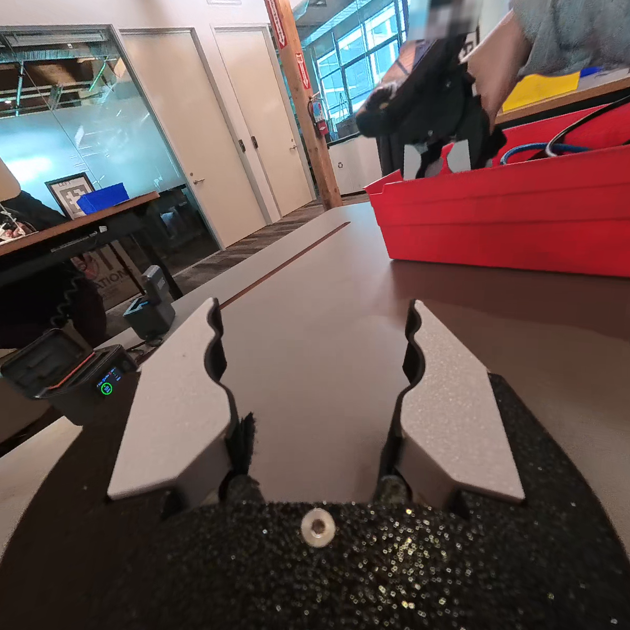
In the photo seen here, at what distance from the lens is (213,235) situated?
13.644 feet

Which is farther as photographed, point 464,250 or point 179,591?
point 464,250

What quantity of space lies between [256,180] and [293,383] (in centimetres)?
471.1

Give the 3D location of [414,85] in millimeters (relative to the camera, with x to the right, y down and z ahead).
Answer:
(83, -192, 252)

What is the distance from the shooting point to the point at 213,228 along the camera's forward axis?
4.038m

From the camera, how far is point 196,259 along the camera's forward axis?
160.46 inches

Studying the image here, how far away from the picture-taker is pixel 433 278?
0.338 metres

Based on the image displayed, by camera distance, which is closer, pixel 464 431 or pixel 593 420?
pixel 464 431

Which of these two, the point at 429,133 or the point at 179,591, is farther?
the point at 429,133

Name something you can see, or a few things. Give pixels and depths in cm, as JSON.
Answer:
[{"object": "brown table", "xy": [343, 280], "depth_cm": 41.1}]

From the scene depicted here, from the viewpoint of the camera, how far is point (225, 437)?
0.068 metres

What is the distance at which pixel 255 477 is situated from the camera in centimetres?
18.6

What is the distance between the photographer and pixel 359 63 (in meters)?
5.054

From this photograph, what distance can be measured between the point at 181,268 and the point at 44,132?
1.755 m

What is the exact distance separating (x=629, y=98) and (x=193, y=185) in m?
4.192

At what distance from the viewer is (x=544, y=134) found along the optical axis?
1.238ft

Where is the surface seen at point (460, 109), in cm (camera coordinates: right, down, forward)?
(13.5, -19.1, 28.1)

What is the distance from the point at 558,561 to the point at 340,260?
1.486 feet
